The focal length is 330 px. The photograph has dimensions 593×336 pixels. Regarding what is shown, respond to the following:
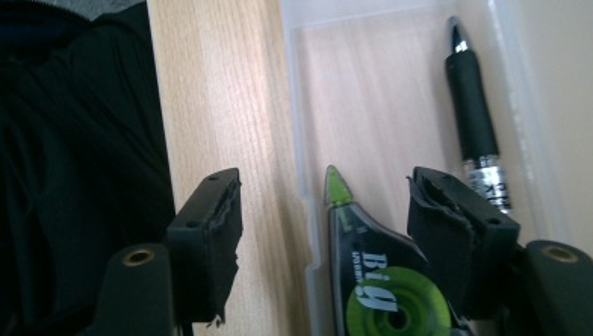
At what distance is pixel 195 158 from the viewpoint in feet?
0.43

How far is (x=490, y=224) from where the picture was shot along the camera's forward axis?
0.06 m

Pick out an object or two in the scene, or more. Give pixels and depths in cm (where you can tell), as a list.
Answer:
- pen (474, 106): 11.1 cm
- clear case (303, 138)
- green correction-tape dispenser (386, 288): 9.7 cm

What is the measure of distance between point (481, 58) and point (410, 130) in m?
0.04

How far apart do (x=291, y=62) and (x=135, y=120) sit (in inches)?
5.39

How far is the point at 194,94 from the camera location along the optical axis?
0.14 m

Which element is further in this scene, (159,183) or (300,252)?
(159,183)

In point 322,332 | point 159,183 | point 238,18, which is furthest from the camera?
point 159,183

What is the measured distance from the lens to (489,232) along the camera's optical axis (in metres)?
0.06

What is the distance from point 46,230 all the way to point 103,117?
85mm

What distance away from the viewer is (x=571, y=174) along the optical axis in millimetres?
113

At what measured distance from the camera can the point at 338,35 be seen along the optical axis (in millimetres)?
134

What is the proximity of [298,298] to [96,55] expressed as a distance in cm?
22.7

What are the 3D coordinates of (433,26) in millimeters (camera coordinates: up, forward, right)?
(56, 129, 54)

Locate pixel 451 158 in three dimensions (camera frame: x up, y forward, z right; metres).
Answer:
(0.004, 0.119, 0.056)

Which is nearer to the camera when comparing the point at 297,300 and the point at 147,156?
the point at 297,300

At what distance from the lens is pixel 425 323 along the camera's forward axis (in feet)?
0.29

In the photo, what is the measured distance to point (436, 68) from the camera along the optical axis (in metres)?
0.13
